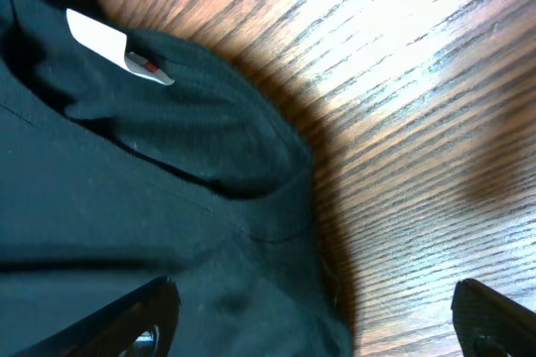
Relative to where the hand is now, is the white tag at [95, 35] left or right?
left

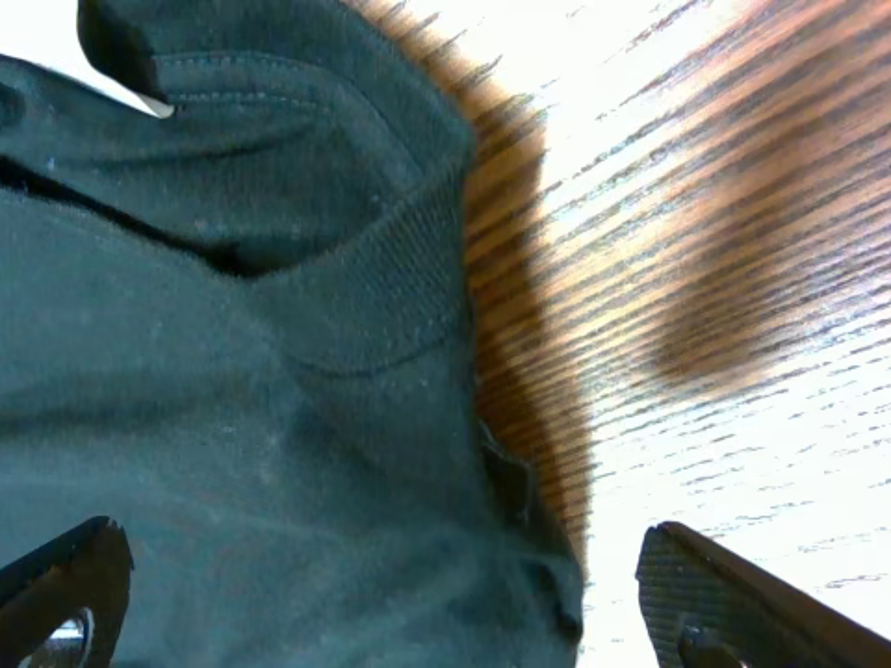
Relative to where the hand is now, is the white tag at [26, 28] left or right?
left

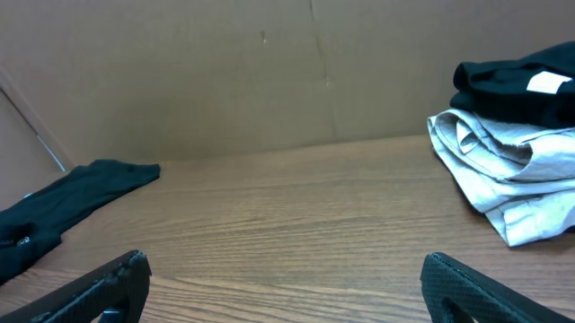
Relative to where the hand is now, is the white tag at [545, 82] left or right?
right

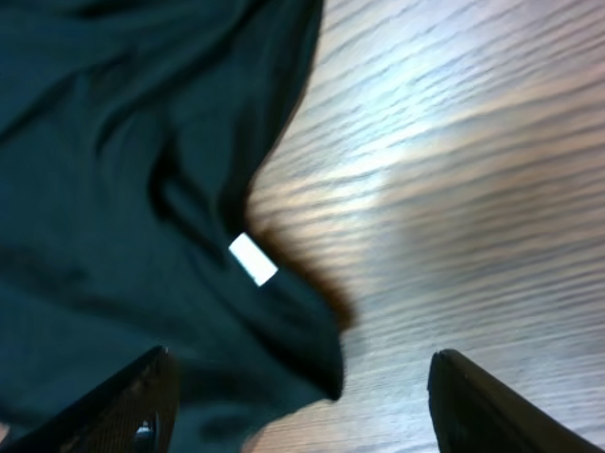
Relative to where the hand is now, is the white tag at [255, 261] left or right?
left

